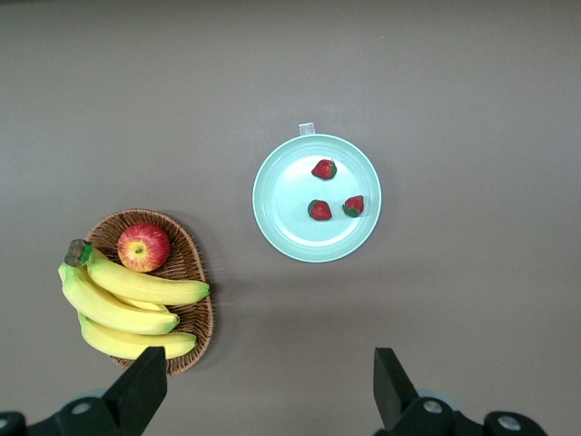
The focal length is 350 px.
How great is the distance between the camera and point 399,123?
550mm

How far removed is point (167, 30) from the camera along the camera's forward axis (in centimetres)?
56.2

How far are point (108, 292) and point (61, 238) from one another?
164 millimetres

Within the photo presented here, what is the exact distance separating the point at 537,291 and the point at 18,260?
872mm

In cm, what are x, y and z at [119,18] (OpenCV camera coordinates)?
(-28.2, -33.0, 56.5)

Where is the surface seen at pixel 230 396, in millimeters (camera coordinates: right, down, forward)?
(-109, 301, 603)

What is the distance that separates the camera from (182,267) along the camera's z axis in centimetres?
57.4

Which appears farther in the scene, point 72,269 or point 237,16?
point 237,16

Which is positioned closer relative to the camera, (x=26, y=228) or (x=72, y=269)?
(x=72, y=269)

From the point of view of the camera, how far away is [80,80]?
577 millimetres

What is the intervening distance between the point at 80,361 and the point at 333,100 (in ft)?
2.049

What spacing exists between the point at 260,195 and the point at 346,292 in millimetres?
209

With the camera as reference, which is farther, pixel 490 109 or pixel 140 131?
pixel 140 131

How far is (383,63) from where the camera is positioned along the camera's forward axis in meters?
0.544

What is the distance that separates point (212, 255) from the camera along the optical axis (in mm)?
586

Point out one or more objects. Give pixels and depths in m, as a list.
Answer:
- basket (192, 259): 0.560 m
- strawberries (318, 209): 0.533 m
- plate (286, 194): 0.563 m

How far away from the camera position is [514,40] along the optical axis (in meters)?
0.528

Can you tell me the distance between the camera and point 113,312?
0.511 metres
